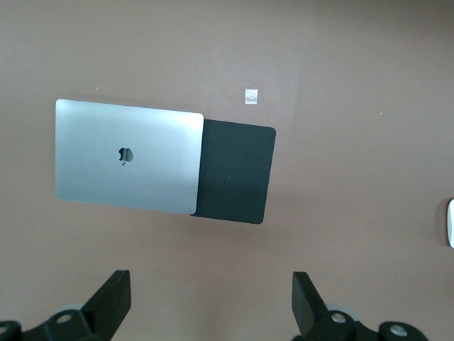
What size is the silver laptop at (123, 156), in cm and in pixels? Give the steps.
Actual size ≈ 30.3 cm
Endpoints: (55, 149), (199, 164)
Apparent size = √((199 − 55)² + (164 − 149)²) = 145 px
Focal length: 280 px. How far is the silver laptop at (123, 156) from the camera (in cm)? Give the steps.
Depth = focal length × actual size / apparent size = 280 × 30.3 / 145 = 58.5 cm
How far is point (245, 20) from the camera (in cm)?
53.0
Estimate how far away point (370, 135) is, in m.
0.56
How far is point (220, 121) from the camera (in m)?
0.56
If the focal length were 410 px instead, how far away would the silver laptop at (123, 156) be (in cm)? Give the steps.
Depth = focal length × actual size / apparent size = 410 × 30.3 / 145 = 85.7 cm
